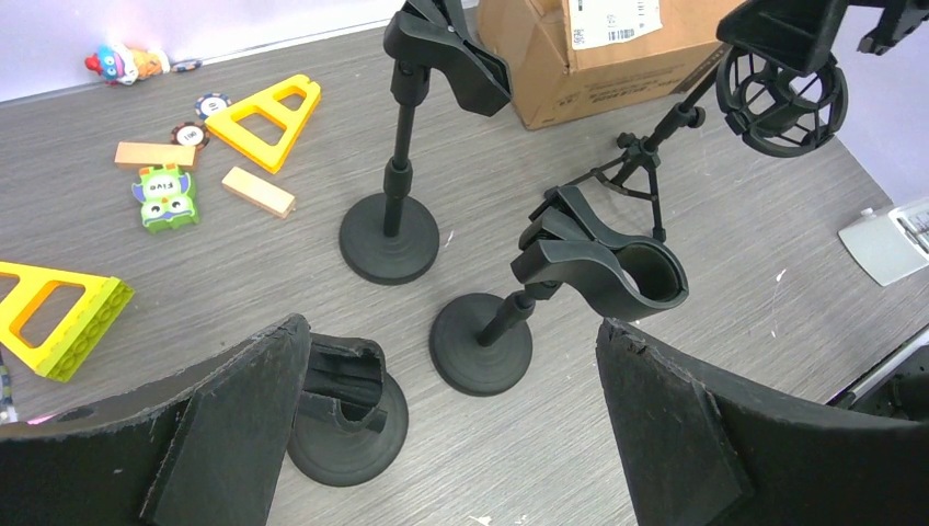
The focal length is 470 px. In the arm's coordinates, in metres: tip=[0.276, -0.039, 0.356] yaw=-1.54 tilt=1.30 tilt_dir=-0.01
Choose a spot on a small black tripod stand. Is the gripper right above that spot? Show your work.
Small black tripod stand: pixel (685, 115)
Spot straight below the gripper: (397, 427)
Offset right in the picture ≈ 0.261 m
Offset up in the picture ≈ 0.286 m
Picture right, in the arm's axes = (cos(yaw), sin(yaw)) = (cos(-1.54), sin(-1.54)) = (0.031, -1.000)
Picture up, in the arm's axes = (-sin(yaw), cos(yaw)) = (1.000, 0.031)
Move = offset right × picture right + offset up × picture up = 0.261 × (0.031, -1.000) + 0.286 × (1.000, 0.031) = (0.294, -0.252) m
Goal = tip + move = (0.276, -0.039) + (0.294, -0.252) = (0.570, -0.291) m
Distance to move = √(0.294² + (-0.252)²) = 0.387 m
Lined up (within 0.02 m)? 0.387 ≥ 0.02, so no
